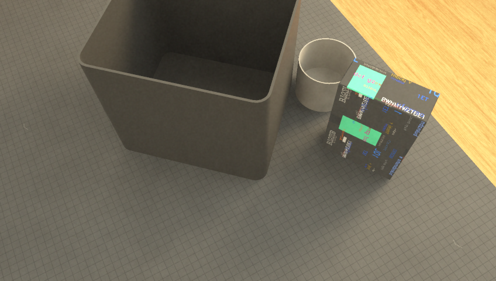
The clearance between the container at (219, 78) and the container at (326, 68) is 0.5 cm.
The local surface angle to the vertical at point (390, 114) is 0°.
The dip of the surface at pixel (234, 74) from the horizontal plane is 0°.
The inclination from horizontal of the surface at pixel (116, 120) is 90°.
